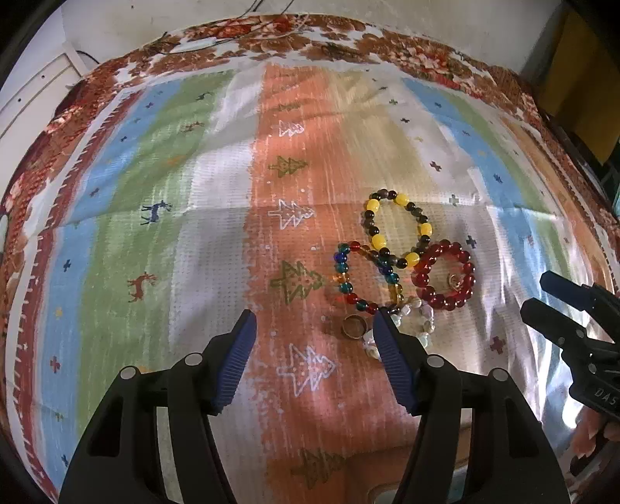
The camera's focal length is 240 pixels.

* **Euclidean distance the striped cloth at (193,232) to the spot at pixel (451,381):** 0.219 metres
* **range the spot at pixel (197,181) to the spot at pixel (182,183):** 0.018 metres
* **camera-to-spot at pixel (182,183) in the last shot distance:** 0.223 metres
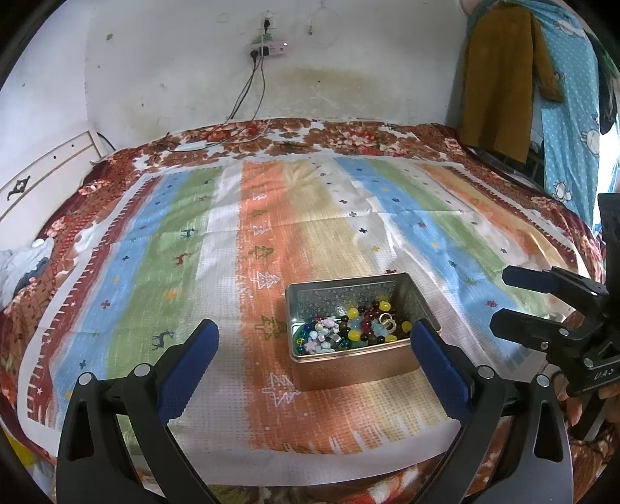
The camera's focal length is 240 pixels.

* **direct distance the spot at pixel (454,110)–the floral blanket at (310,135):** 1.019 metres
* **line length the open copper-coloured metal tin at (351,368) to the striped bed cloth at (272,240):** 0.279 metres
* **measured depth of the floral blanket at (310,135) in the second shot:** 0.943 metres
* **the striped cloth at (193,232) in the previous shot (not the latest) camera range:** 0.200 metres
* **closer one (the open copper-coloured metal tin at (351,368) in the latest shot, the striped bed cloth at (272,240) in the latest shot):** The open copper-coloured metal tin
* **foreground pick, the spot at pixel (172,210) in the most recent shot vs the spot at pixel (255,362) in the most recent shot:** The spot at pixel (255,362) in the most recent shot
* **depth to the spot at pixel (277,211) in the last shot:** 0.496 metres
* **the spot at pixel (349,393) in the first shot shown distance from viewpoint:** 0.154 metres
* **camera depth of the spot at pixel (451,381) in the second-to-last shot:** 0.061 metres
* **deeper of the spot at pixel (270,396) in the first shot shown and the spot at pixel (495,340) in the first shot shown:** The spot at pixel (495,340) in the first shot shown
